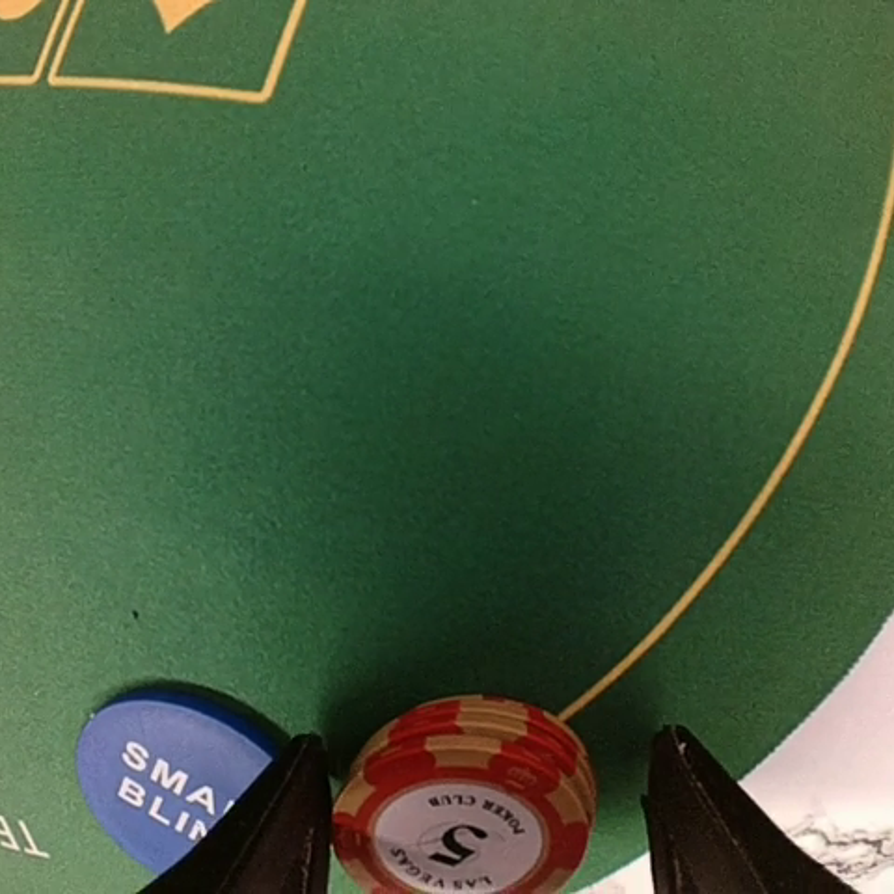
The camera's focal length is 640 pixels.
<question>You're trying to reach the blue disc near (174, 768). Move left or right?</question>
<answer>Left</answer>
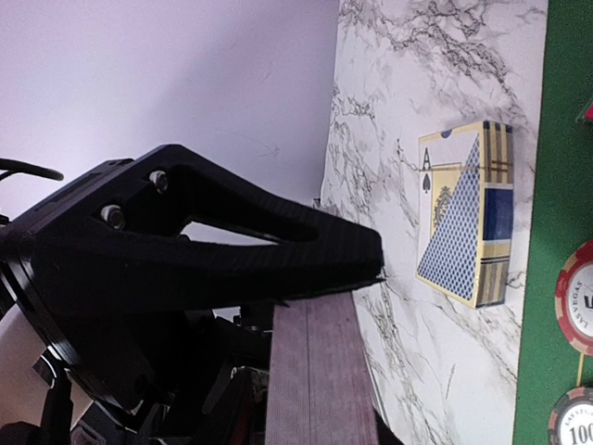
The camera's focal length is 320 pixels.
<question>You're trying to reach the spade near (426, 184). Move left or right?</question>
<answer>Right</answer>
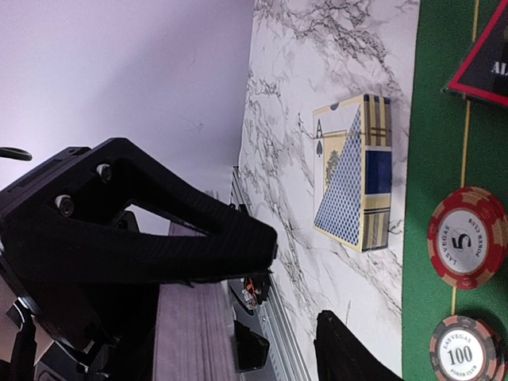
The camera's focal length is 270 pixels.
<question>You're trying to reach the blue-and-gold card box near (353, 182). Move left or right?</question>
<answer>Right</answer>
